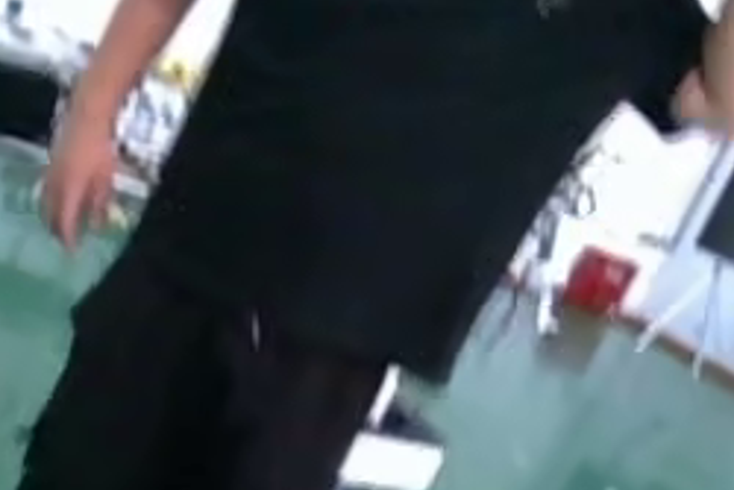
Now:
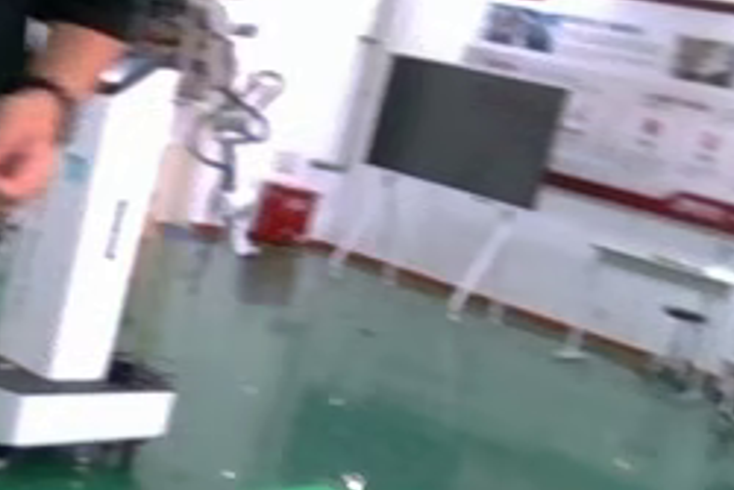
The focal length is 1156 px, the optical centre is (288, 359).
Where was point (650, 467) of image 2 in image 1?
out of view
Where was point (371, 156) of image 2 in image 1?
[703, 239]
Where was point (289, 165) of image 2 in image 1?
[614, 235]
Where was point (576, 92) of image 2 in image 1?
out of view
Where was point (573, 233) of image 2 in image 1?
out of view
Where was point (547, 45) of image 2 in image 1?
out of view
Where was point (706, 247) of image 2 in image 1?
out of view
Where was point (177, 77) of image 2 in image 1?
hidden
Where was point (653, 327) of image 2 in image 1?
out of view
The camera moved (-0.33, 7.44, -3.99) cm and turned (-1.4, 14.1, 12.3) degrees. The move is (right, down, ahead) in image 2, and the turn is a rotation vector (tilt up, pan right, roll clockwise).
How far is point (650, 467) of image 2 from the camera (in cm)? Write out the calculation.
Match in image 1: out of view, so can't triangulate
Depth by eye ≈ 513.8 cm
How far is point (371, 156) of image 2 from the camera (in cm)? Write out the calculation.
Match in image 1: (703, 239)
Lens distortion: small
Corrected for the turn = (703, 239) rotated by (1.4, -14.1, -12.3) degrees = (370, 165)
Shift in y = 165 − 156 = 9 px, too small to triangulate
Depth by eye ≈ 806.8 cm
